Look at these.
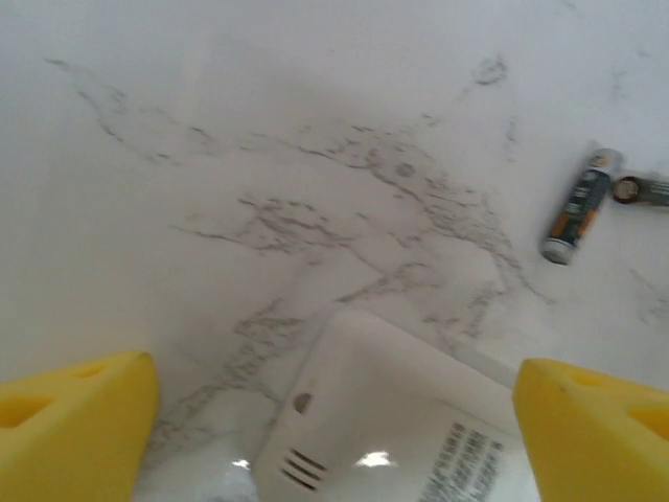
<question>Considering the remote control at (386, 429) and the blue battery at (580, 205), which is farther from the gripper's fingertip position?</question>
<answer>blue battery</answer>
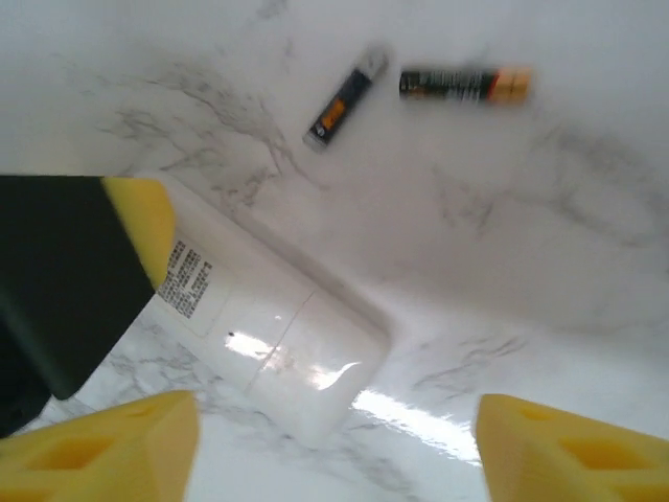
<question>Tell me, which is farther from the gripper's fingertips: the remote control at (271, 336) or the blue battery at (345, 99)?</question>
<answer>blue battery</answer>
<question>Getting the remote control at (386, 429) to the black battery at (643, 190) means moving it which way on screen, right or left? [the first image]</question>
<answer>right</answer>
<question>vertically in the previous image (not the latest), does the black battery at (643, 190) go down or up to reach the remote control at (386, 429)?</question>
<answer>down</answer>
